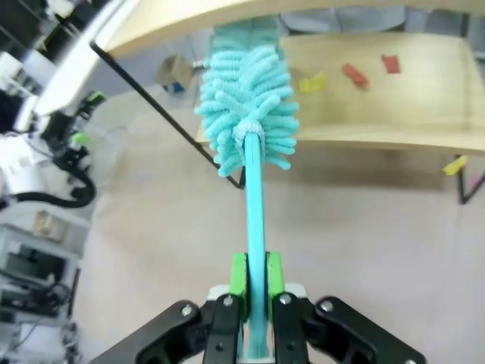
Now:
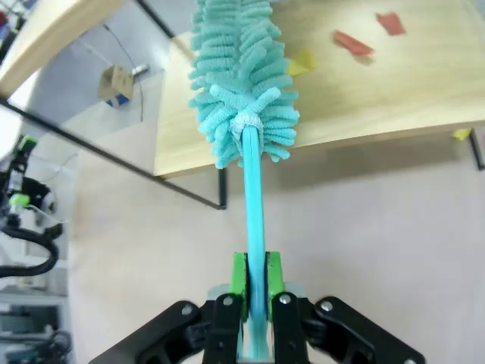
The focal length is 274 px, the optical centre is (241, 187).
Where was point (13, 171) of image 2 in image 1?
[78, 117]
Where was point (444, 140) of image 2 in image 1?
[434, 172]
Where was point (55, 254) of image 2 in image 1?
[93, 195]
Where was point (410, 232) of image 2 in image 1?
[386, 240]
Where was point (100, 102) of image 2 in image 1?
[156, 85]
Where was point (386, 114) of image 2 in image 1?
[367, 130]
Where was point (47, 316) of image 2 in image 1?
[53, 266]
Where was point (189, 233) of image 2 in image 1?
[209, 203]
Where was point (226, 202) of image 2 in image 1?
[244, 183]
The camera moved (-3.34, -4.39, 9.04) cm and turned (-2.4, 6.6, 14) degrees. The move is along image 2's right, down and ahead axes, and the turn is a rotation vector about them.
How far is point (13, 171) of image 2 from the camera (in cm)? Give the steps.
Same point in image 1: (78, 117)
Lens distortion: too large to triangulate
Depth ≈ 33.3 cm
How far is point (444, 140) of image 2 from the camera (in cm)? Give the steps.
Same point in image 1: (434, 172)
Lens distortion: too large to triangulate
Depth ≈ 31.2 cm
